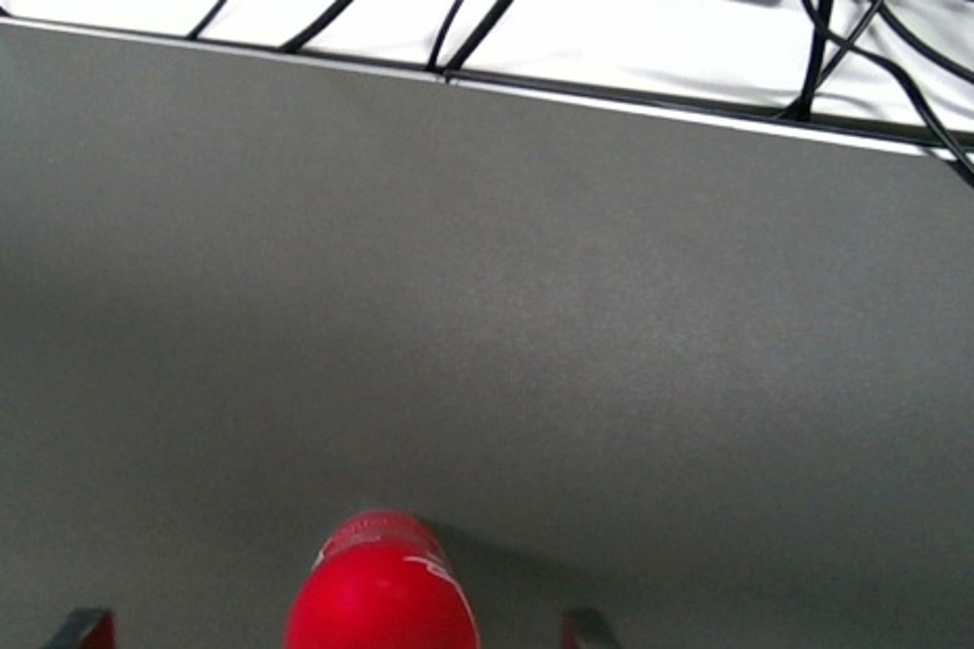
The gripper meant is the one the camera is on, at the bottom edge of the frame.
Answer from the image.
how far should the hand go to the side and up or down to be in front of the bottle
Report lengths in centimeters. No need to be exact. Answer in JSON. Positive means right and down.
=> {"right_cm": 1, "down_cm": 1}
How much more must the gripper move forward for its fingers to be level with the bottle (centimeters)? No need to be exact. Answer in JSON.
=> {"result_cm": 2}
